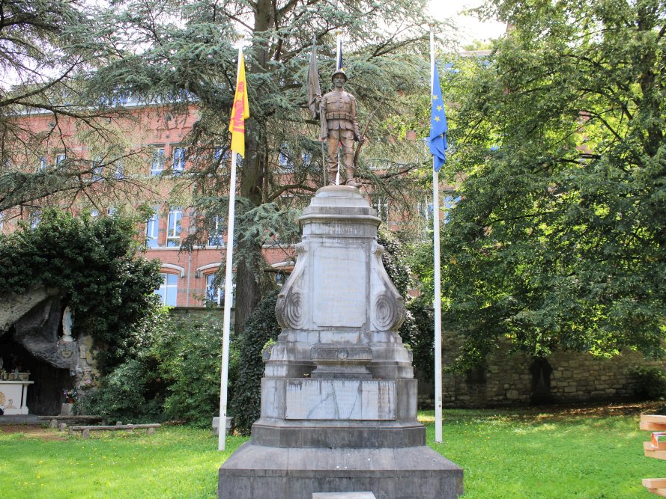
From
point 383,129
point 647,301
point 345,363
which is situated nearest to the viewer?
point 345,363

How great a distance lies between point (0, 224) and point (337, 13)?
12262mm

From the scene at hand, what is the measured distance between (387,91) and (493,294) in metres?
6.25

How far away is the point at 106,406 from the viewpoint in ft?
53.1

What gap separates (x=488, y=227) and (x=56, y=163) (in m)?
13.2

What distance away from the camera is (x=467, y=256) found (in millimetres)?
14891

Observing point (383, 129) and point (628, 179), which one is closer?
point (628, 179)

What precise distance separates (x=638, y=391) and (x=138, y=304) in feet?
56.8

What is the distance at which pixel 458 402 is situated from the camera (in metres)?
21.2

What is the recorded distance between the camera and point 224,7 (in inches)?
665

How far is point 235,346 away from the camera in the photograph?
15.8 meters

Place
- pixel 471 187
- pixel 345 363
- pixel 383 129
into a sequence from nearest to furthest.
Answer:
1. pixel 345 363
2. pixel 471 187
3. pixel 383 129

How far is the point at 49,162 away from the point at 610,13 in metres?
16.7

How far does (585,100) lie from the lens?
15.5 meters

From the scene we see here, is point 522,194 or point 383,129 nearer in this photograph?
point 522,194

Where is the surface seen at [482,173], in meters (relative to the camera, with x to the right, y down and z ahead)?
(3.83, -1.94, 15.22)

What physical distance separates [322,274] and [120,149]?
13707 mm

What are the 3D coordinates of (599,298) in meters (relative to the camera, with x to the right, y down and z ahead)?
(5.76, 1.07, 12.80)

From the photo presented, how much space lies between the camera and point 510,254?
1395cm

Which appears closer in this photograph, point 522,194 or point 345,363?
point 345,363

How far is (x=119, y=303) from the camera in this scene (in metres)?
18.4

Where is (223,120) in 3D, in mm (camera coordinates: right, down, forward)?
(-3139, -3721, 17085)

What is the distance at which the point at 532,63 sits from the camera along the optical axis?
1418 cm
